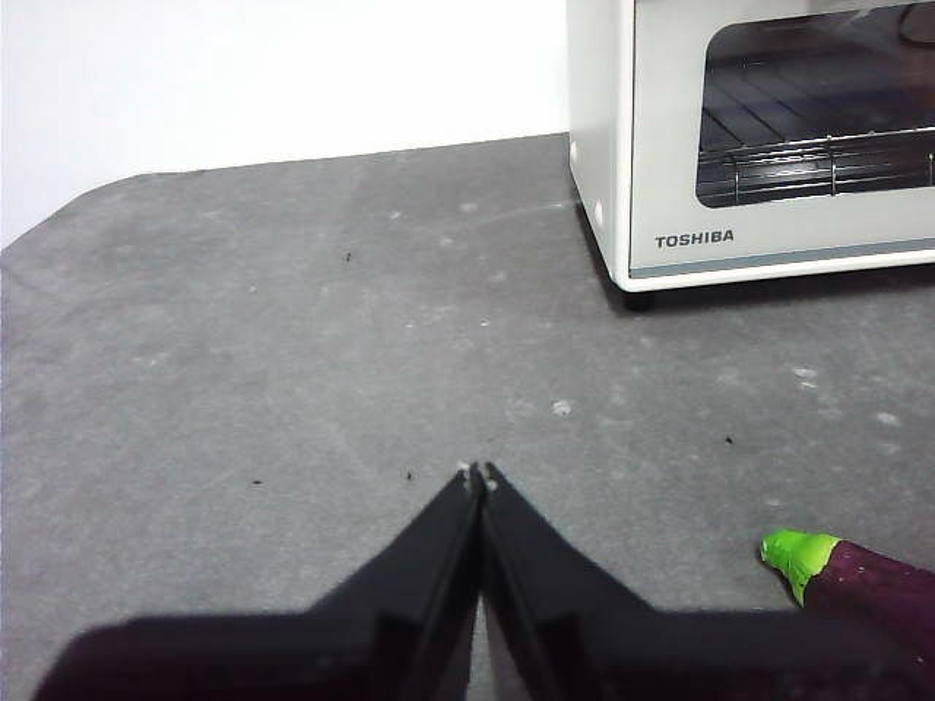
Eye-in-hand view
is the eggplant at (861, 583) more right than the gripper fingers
Yes
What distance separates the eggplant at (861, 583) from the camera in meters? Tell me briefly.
That's 0.209 m.
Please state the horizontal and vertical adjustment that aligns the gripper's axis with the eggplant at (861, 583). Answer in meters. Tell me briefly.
Shift 0.119 m to the right and 0.070 m down.
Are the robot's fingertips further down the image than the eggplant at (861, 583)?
No.
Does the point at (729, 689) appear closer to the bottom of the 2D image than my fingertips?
Yes.
